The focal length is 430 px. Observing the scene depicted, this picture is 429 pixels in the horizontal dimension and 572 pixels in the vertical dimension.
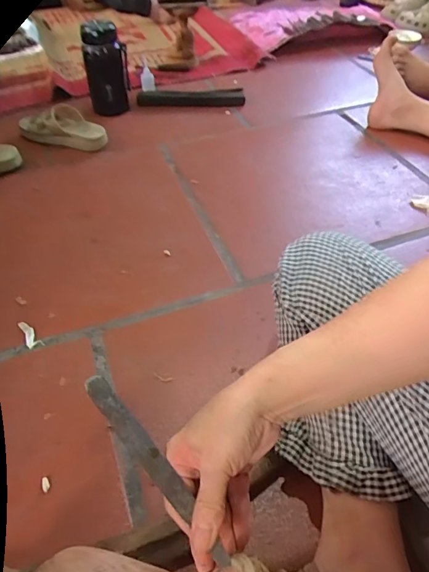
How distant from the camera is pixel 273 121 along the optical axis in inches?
44.71

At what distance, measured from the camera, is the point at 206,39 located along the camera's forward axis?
138.9 cm

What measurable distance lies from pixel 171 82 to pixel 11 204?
657 millimetres

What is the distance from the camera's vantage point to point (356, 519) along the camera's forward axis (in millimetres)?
425

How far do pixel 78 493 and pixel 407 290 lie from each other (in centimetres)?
43.9

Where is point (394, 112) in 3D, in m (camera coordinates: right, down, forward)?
(0.468, -0.452, 1.110)

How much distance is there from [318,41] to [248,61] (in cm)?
26.2

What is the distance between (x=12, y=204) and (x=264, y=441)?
0.754 meters

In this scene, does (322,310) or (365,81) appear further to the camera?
(365,81)

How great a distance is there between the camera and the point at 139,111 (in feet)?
3.617

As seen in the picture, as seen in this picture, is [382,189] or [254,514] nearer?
[254,514]

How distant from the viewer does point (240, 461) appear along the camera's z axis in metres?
0.310

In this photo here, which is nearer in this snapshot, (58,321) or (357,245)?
(357,245)

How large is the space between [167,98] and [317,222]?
0.592 meters

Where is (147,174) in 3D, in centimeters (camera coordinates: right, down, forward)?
(-14.7, -24.5, 93.9)

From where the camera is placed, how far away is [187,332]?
66.5 centimetres

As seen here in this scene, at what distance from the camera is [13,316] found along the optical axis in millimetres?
676

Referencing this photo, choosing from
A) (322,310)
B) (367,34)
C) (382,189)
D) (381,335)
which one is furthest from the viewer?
(367,34)

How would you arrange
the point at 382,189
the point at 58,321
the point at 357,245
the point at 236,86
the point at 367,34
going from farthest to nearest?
1. the point at 367,34
2. the point at 236,86
3. the point at 382,189
4. the point at 58,321
5. the point at 357,245

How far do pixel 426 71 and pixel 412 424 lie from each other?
3.522 ft

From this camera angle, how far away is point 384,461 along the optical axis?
0.449 metres

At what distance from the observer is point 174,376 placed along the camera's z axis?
0.613 meters

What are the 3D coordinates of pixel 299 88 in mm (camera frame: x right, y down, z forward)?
(254, -588, 1269)
